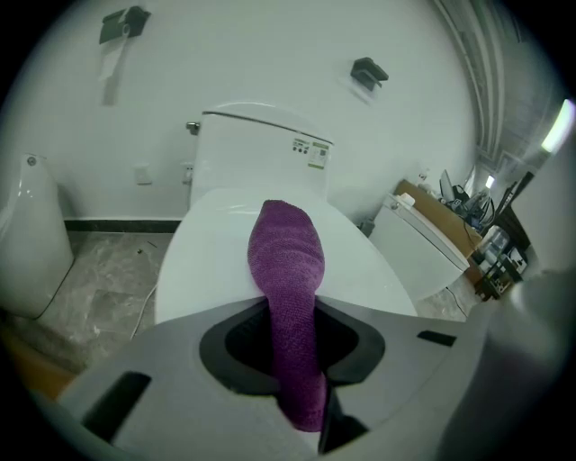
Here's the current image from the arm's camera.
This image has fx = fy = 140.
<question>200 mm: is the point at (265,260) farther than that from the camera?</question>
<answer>No.</answer>
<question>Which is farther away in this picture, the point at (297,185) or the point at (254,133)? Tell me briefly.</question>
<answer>The point at (297,185), by depth.</answer>
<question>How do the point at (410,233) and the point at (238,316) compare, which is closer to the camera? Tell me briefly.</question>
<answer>Going with the point at (238,316).</answer>
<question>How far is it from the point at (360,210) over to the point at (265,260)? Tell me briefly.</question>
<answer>1156 mm or so.</answer>
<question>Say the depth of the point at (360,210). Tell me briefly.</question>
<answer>That's 1058 mm.</answer>
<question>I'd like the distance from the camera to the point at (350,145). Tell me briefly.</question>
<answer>Approximately 673 mm.</answer>
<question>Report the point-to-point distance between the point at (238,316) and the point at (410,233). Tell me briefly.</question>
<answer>Best guess: 946 mm.</answer>
